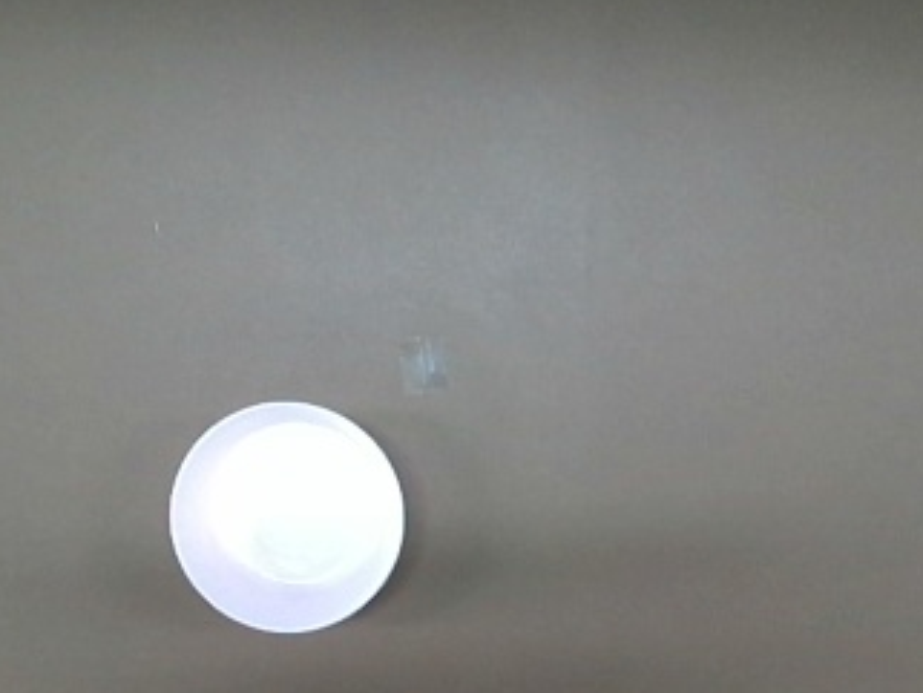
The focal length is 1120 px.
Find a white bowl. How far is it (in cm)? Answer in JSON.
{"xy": [283, 493], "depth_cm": 60.5}
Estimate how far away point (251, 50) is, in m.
0.59
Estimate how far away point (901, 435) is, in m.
0.61
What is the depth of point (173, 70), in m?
0.59
